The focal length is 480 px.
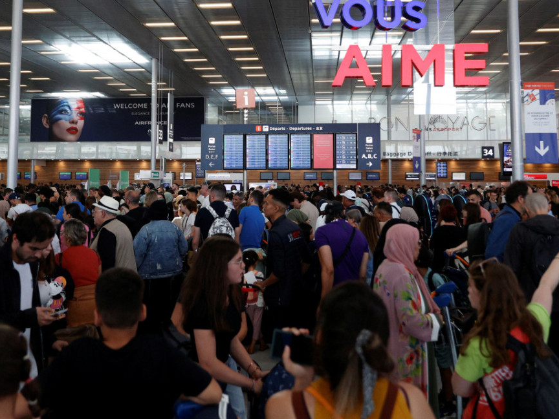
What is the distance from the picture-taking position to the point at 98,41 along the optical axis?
670 inches

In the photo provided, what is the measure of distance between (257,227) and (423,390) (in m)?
3.56

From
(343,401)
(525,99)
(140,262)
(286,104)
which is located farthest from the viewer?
(286,104)

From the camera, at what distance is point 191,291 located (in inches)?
93.6

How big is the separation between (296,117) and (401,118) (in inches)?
256

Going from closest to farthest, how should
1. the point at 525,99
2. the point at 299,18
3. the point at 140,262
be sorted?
the point at 140,262 < the point at 525,99 < the point at 299,18

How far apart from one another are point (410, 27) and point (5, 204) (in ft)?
30.1

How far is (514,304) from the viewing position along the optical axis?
209 cm

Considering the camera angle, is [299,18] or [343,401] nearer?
[343,401]

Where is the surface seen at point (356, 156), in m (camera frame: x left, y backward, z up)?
(-2.05, -12.72, 1.39)

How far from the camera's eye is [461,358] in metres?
2.13

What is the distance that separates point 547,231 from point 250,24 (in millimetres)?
13627

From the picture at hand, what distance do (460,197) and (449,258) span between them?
475 cm

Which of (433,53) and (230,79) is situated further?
(230,79)

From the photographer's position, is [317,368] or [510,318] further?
[510,318]

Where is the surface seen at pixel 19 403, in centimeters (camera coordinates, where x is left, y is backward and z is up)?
(80, -152, -60)

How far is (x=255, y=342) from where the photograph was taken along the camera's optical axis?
5620mm

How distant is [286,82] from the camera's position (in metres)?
23.8

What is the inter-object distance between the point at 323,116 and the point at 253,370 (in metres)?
28.2

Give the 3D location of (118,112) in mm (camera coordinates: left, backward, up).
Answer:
(8463, -25670, 5082)

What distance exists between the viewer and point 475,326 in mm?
2160

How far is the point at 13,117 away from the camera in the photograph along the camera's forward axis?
11.0 m

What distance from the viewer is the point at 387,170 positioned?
27.9 metres
